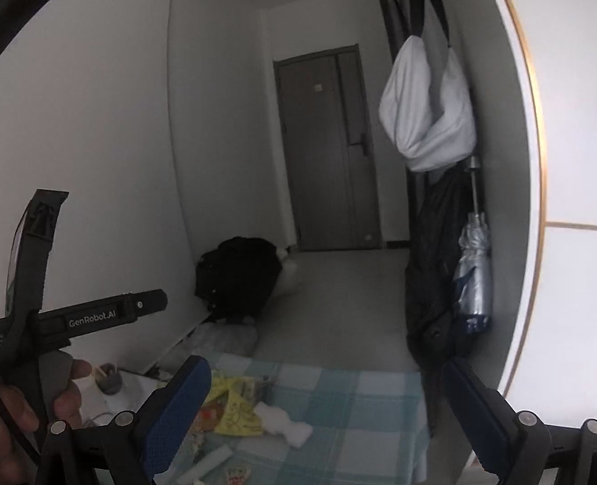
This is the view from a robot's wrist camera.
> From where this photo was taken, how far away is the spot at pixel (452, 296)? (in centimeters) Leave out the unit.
45.7
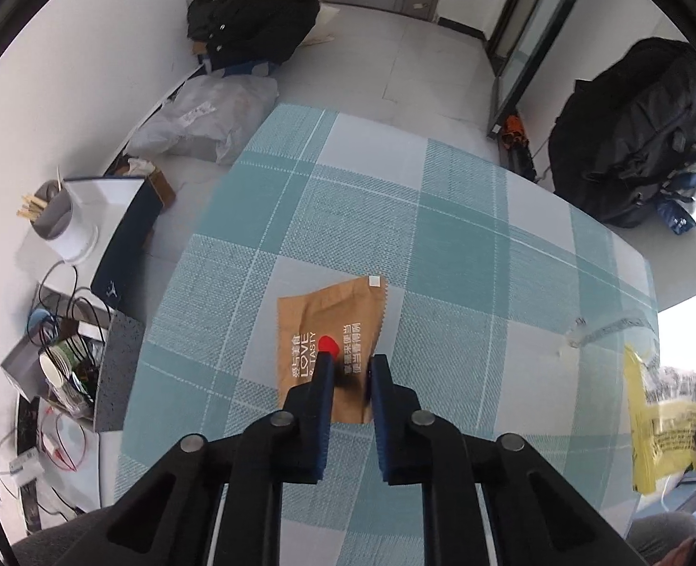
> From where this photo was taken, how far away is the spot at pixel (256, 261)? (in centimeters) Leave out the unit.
16.0
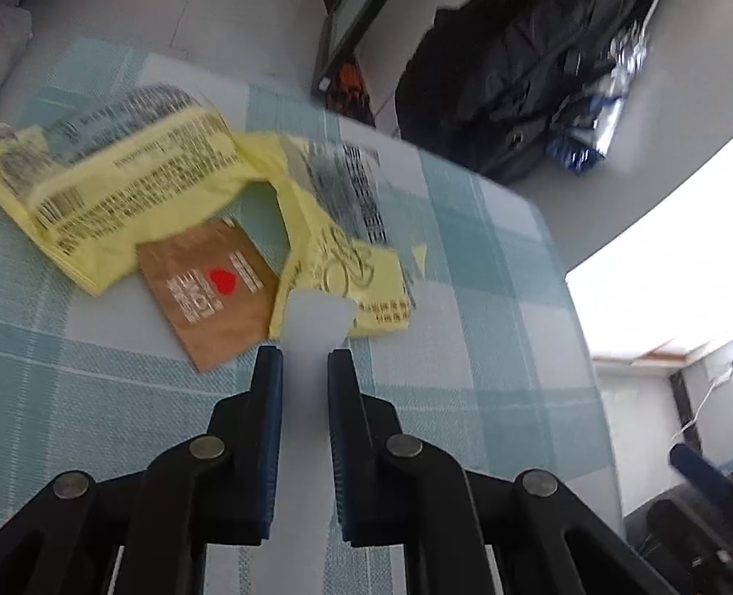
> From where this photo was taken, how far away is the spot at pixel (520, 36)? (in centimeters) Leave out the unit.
44.8
